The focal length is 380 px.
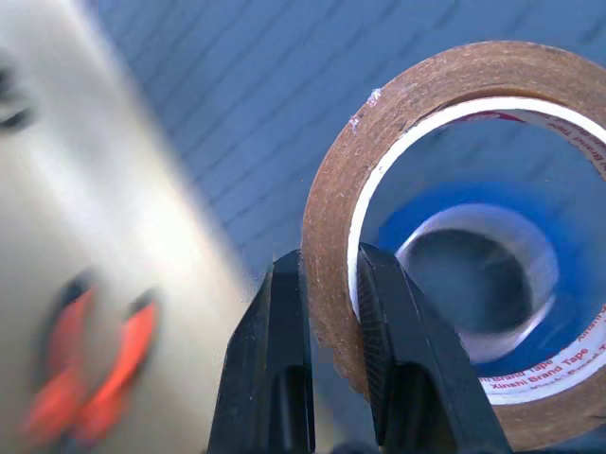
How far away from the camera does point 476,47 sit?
0.095 meters

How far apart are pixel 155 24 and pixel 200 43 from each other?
5.1 centimetres

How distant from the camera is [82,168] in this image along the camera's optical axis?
30.1cm

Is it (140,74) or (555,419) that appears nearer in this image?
(555,419)

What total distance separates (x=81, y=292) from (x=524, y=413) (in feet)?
0.895

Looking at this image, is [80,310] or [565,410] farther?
[80,310]

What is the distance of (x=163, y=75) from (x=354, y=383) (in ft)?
0.952

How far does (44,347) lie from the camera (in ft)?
0.774

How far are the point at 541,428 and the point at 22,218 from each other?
0.311 metres

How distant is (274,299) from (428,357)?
30 millimetres

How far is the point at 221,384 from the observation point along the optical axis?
6.3cm

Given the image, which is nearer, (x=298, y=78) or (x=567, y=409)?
(x=567, y=409)

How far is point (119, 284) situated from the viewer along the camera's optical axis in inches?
11.17

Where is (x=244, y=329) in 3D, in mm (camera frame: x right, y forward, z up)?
(-10, 70, -19)

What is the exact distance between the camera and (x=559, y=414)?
88 mm

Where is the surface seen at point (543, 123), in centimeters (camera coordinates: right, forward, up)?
(6.6, 10.1, 2.8)

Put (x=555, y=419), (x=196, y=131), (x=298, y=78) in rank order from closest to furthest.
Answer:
(x=555, y=419)
(x=298, y=78)
(x=196, y=131)

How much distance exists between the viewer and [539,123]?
10.2 cm

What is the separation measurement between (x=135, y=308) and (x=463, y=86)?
27.0 cm

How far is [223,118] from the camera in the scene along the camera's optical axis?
0.910 feet

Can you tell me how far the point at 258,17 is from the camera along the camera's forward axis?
0.248 m

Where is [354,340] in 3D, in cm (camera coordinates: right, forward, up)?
(1.4, 9.1, -2.8)

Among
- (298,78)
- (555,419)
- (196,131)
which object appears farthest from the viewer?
(196,131)
